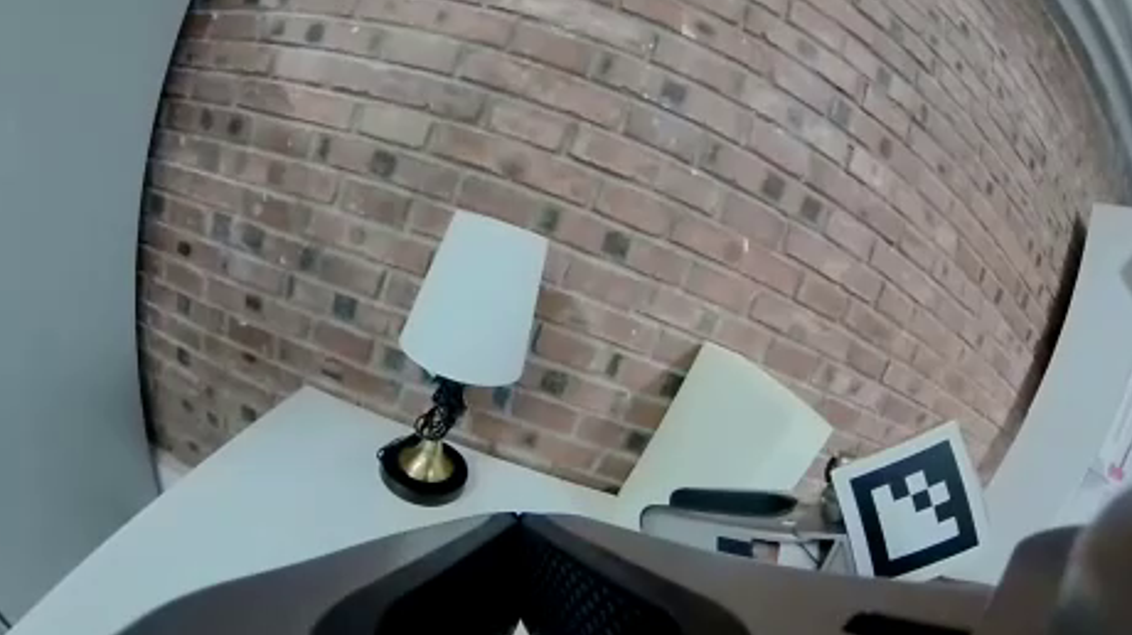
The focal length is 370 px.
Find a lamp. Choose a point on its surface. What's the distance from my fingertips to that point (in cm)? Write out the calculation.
Where the fingertips would meet: pixel (554, 500), depth ≈ 11.0 cm
Lamp: pixel (468, 328), depth ≈ 39.4 cm
Ahead = object depth − fingertip depth = 39.4 − 11.0 = 28.4 cm
Right of the fingertips ≈ -7.3 cm
Down from the fingertips ≈ -5.5 cm
Total distance = √(ahead² + right² + down²) = √(28.4² + (-7.3)² + (-5.5)²) = 29.8 cm
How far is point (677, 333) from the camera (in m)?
0.566
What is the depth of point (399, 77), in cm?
46.8
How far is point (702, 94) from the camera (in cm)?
46.1
